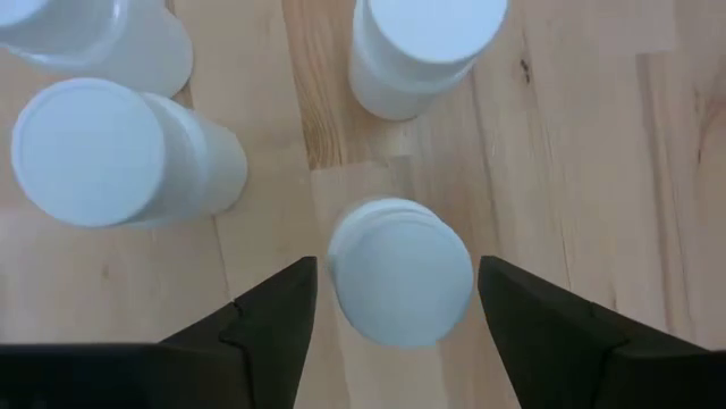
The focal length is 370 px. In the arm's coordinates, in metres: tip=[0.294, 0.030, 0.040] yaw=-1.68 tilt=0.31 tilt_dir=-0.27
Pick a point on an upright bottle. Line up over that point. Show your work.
Upright bottle: pixel (399, 270)
Going straight down, the gripper lands at: (398, 271)
Gap right in the picture ≈ -0.002 m
Gap up in the picture ≈ 0.004 m
Picture right, in the arm's axes = (cos(yaw), sin(yaw)) = (cos(-1.68), sin(-1.68)) = (-0.109, -0.994)
Picture up, in the arm's axes = (-sin(yaw), cos(yaw)) = (0.994, -0.109)
Move = gap right × picture right + gap up × picture up = -0.002 × (-0.109, -0.994) + 0.004 × (0.994, -0.109) = (0.004, 0.002) m
New position = tip + move = (0.294, 0.030) + (0.004, 0.002) = (0.298, 0.032) m
Length of the move = √(0.004² + 0.002²) = 0.004 m
Lined up before the move (within 0.02 m)? 0.004 < 0.02, so yes
